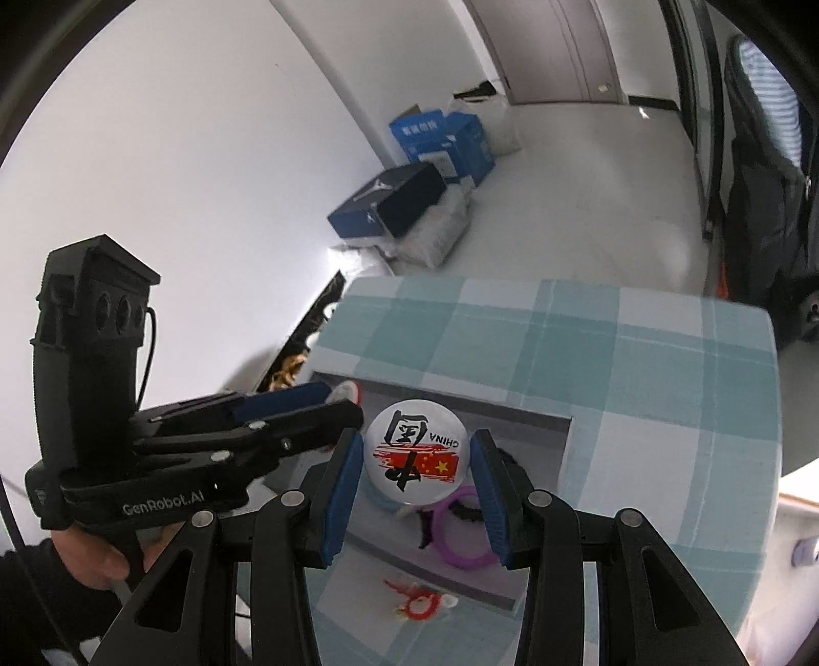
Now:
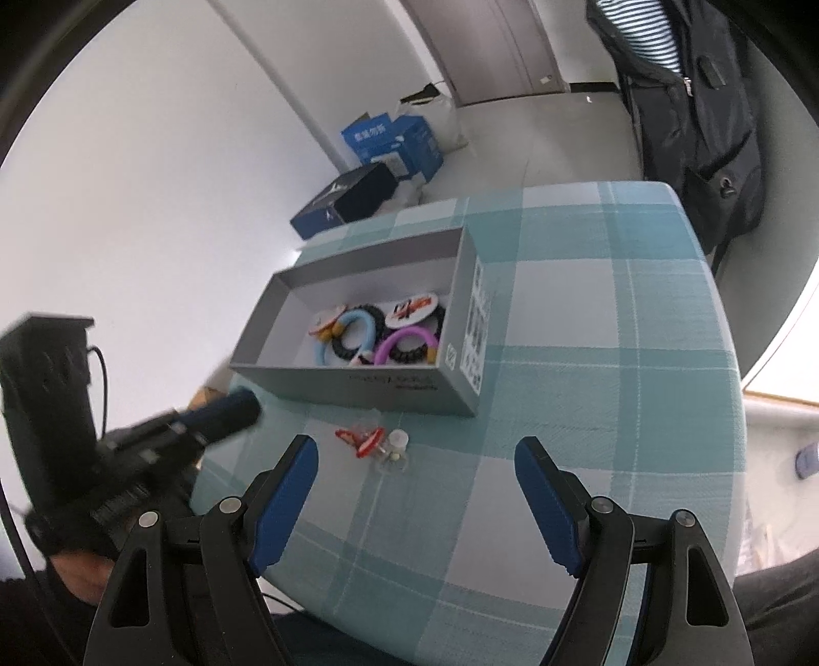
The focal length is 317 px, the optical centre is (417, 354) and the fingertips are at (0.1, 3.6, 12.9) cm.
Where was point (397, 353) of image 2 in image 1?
[459, 507]
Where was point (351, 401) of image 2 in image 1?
[399, 555]
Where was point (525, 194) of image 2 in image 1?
[622, 300]
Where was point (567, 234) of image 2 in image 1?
[663, 382]
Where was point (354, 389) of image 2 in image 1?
[404, 550]
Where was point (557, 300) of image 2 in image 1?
[636, 478]
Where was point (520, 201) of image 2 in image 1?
[615, 309]
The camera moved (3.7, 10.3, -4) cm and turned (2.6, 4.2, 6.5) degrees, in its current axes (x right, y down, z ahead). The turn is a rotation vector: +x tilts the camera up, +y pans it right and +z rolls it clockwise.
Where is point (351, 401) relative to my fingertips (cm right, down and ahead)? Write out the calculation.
In image 1: (399, 555)
Lens distortion: too large to triangulate
Depth by eye ≈ 20.9 cm
Right of the camera ≈ -4.5 cm
Down from the camera ≈ 3.2 cm
From the fingertips = (right, down, depth) - fingertips = (-4.5, 3.2, 20.9) - (0.1, 3.6, 12.9) = (-4.6, -0.4, 8.0) cm
Between the fingers? no
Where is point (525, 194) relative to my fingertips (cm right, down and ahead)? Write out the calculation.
In image 1: (622, 300)
Lens distortion: too large to triangulate
Depth by eye ≈ 26.4 cm
Right of the camera ≈ 10.3 cm
Down from the camera ≈ -15.4 cm
From the fingertips = (right, down, depth) - fingertips = (10.3, -15.4, 26.4) - (0.1, 3.6, 12.9) = (10.2, -19.0, 13.5) cm
Between the fingers? no
